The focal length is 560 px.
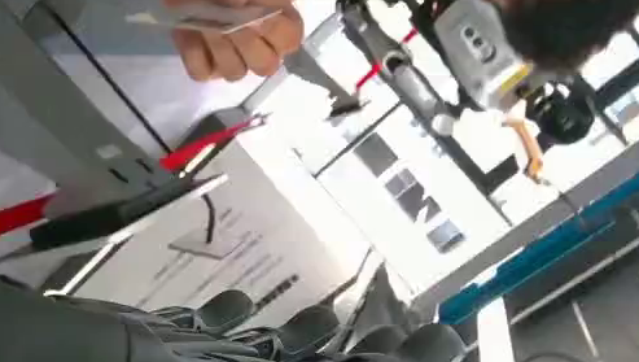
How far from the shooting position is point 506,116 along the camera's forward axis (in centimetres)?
204.1

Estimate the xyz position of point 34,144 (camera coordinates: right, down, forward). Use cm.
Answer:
(-57.0, -7.3, 109.7)

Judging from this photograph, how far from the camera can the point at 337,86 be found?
3696 mm

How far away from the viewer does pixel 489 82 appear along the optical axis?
190.5 cm

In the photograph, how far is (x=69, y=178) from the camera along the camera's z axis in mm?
1092

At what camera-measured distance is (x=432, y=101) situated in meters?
2.08

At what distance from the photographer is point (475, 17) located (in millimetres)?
1886

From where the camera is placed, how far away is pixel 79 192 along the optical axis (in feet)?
3.58

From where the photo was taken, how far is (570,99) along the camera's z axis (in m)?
2.11

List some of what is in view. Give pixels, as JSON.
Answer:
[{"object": "thin flat card", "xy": [202, 16]}]

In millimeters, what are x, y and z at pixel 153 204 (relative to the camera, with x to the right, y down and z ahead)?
(-334, 47, 1112)
